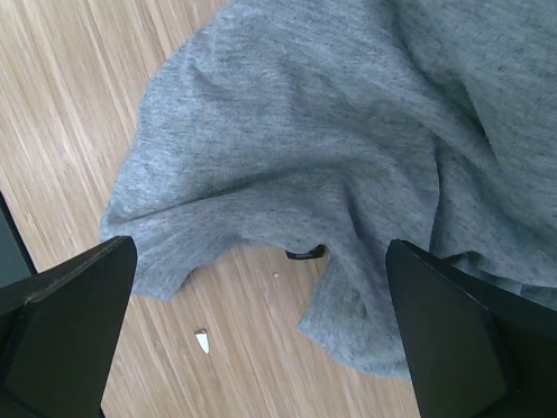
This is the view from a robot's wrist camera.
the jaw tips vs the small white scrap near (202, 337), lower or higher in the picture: Higher.
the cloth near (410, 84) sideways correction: 4.8 cm right.
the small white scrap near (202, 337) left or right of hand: Left.
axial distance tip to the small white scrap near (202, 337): 1.1 cm.
